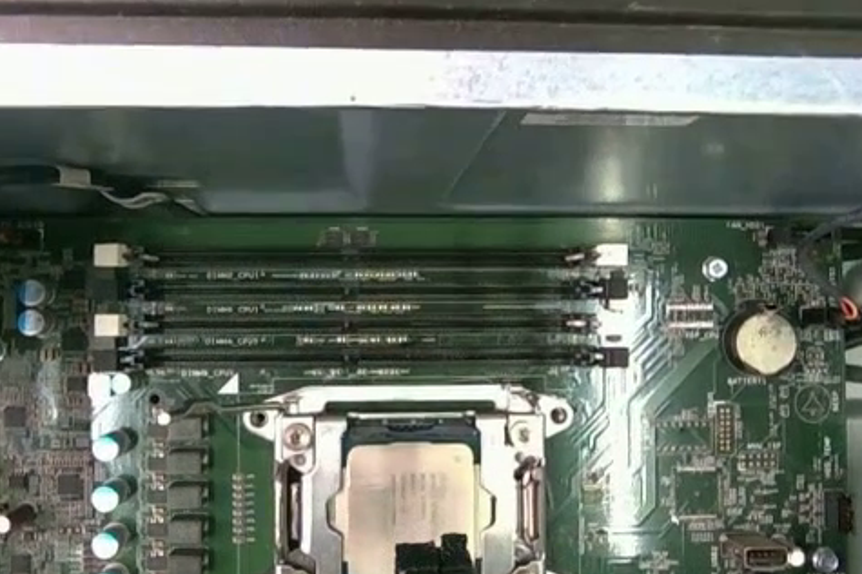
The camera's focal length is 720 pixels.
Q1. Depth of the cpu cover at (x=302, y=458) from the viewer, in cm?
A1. 22.1 centimeters.

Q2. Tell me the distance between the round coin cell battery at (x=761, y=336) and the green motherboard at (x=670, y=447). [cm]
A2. 4.5 centimeters.

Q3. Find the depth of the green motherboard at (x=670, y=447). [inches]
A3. 9.1 inches.

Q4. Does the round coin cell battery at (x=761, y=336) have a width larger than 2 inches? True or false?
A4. False.

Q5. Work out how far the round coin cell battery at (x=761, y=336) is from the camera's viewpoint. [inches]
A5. 8.9 inches.

